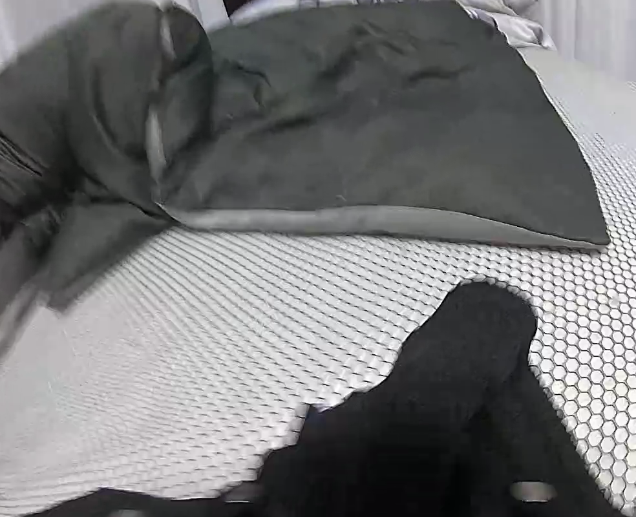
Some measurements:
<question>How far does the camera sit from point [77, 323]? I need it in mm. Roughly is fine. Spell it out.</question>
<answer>three hundred ninety-eight millimetres</answer>
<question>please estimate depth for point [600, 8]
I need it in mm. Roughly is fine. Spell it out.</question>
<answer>one thousand two hundred thirty millimetres</answer>
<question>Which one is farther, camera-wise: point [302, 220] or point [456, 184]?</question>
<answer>point [302, 220]</answer>
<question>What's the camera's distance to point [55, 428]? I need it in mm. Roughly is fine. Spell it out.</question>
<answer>two hundred eighty-nine millimetres</answer>
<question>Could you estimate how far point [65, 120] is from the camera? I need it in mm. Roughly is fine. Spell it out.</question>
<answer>four hundred fifty-nine millimetres</answer>
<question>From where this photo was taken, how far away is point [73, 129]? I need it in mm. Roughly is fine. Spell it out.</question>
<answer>four hundred sixty-four millimetres</answer>
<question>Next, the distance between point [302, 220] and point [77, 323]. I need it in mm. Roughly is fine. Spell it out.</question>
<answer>two hundred eighty-five millimetres</answer>
